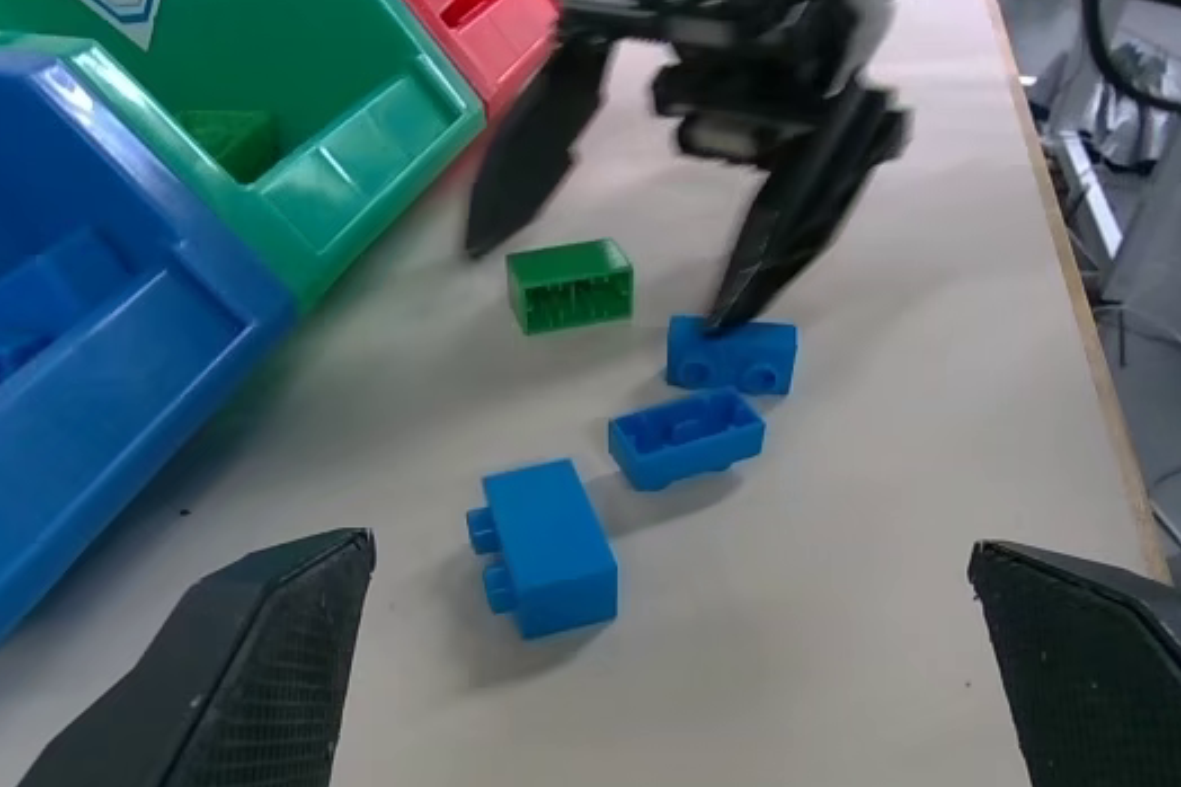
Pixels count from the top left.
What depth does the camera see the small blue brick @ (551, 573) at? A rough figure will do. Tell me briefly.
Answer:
Maybe 17 centimeters.
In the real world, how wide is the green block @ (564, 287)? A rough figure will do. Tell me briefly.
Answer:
Probably around 2 centimeters.
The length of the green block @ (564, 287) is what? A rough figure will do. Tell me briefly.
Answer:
Estimated 3 centimeters.
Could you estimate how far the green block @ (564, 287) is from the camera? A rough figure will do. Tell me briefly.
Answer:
Somewhere near 25 centimeters.
